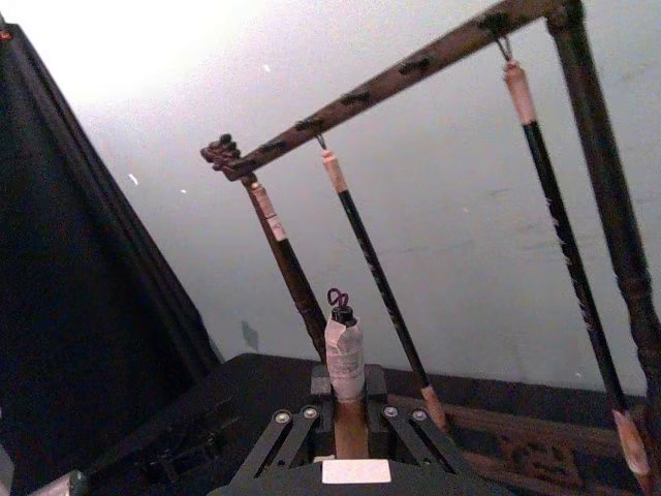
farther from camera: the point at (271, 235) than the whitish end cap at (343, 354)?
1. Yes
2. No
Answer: 1
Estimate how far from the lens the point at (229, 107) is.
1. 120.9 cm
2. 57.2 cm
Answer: 2
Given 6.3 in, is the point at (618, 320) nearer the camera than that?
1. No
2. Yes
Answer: 1
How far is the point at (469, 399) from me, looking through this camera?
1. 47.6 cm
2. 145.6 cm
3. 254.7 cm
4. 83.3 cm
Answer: 1
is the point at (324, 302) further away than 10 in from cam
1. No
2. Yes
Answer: 2
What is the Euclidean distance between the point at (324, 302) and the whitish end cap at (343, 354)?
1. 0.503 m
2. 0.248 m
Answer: 1
